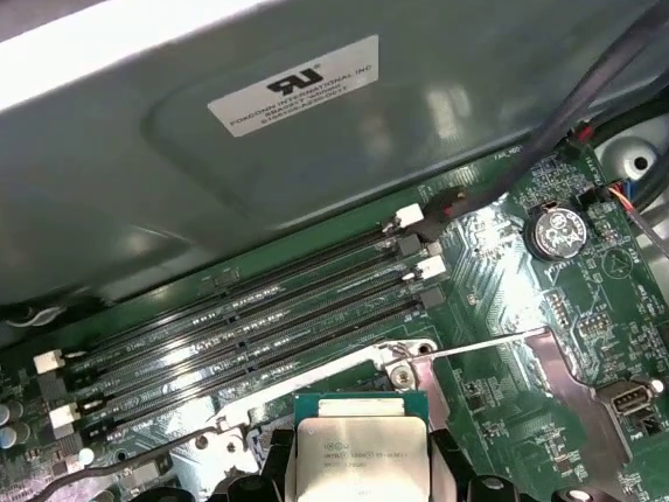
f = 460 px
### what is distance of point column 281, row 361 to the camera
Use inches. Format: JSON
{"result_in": 7.1}

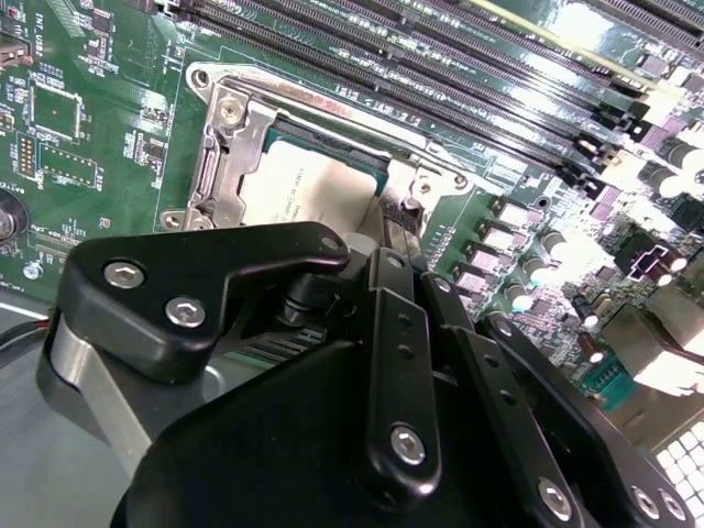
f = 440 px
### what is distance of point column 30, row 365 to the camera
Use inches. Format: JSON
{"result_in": 6.7}

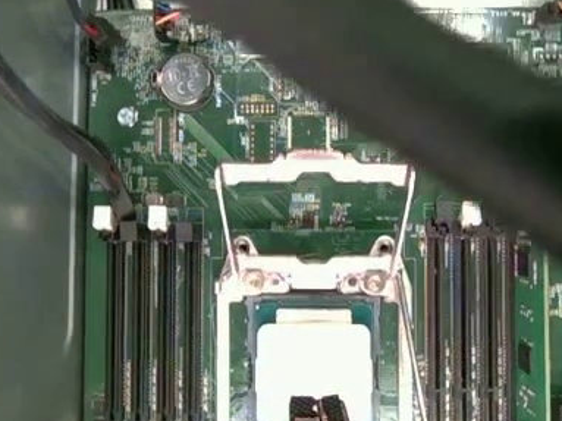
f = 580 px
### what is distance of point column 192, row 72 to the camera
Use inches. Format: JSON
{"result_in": 8.9}

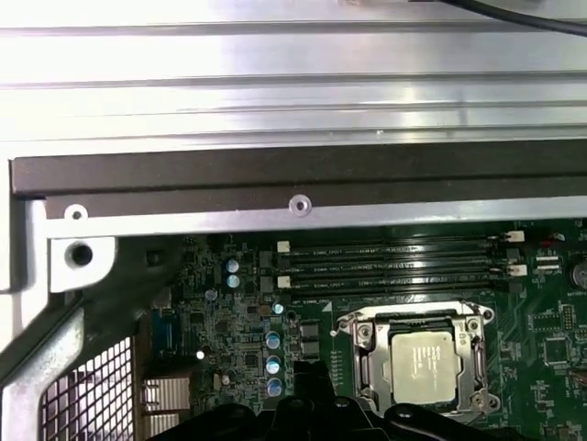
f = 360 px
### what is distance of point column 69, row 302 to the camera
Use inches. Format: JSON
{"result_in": 3.6}

